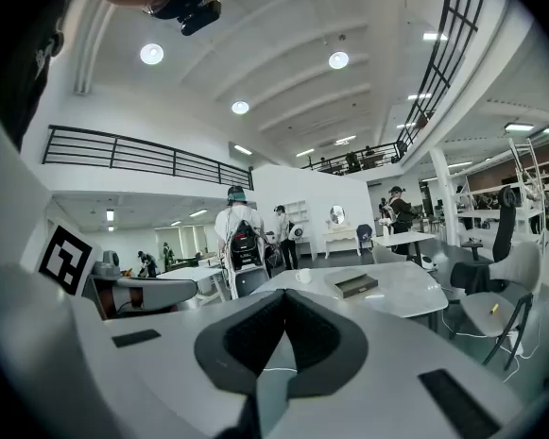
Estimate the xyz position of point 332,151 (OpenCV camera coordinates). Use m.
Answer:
(3.671, -4.413, 8.178)

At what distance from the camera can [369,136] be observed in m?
6.879

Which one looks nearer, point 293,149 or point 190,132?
point 190,132

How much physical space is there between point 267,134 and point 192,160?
4684mm

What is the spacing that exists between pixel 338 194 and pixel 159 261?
8.817 metres

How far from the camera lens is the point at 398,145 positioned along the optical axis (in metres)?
4.136

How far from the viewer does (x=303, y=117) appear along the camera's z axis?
226.21 inches

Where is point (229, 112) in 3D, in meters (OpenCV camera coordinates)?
(-1.904, -4.320, 4.871)

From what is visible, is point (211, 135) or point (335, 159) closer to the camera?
point (211, 135)

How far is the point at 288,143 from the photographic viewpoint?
763.6 centimetres

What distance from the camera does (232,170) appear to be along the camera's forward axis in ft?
16.919

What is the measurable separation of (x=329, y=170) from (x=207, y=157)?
468.4cm

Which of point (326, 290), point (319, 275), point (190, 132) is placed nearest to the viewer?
point (326, 290)

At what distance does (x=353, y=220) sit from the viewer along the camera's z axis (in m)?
3.785

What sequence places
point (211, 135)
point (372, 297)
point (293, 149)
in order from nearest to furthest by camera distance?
point (372, 297), point (211, 135), point (293, 149)

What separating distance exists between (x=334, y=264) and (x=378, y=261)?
7.533 feet

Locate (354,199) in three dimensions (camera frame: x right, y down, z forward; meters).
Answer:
(2.341, -0.584, 3.752)

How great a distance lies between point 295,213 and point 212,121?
4.408 metres

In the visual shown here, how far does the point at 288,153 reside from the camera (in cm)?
855.3

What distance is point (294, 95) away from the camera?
463.6cm

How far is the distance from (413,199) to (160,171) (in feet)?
28.927

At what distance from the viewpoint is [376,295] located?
23.03 inches

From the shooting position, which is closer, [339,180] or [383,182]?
[339,180]
